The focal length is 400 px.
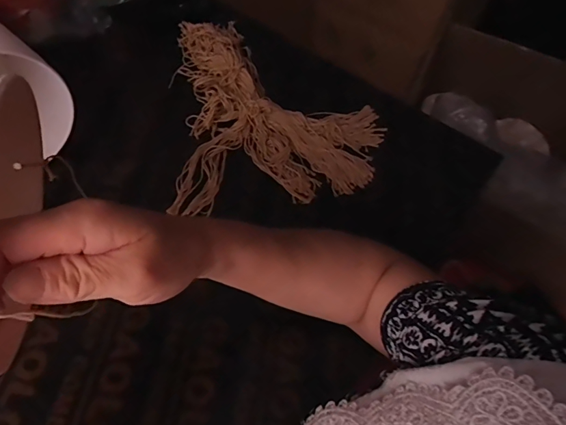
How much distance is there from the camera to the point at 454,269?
855 millimetres

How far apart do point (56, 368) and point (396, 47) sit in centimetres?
117.8

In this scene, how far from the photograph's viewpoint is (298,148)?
1.801ft

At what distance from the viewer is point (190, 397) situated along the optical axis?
38.6 cm

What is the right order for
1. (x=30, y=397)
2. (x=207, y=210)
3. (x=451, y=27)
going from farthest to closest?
(x=451, y=27) → (x=207, y=210) → (x=30, y=397)

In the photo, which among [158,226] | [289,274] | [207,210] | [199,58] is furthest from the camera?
[199,58]

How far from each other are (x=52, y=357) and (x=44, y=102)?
0.900 ft

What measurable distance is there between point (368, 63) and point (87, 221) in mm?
1342

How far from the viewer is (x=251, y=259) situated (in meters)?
0.282

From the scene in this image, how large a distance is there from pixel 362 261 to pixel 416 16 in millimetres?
917

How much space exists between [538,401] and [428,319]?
99 mm

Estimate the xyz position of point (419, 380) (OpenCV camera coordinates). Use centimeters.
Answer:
(9.4, 11.6, 27.9)

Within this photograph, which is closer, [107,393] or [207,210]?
[107,393]

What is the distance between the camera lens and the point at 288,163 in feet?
1.761

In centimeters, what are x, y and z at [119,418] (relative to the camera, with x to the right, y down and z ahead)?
(-15.0, 18.9, 37.6)

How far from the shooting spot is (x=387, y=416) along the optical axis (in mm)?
275

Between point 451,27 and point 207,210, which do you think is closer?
point 207,210

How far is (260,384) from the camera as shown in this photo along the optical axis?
0.396m

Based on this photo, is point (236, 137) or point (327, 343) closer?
point (327, 343)

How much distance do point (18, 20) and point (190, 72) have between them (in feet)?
0.852

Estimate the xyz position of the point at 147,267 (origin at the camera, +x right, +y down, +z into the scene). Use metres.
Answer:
(-0.069, 0.028, 0.206)

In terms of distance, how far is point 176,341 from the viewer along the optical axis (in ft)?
1.346

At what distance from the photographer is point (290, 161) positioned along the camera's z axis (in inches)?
21.17
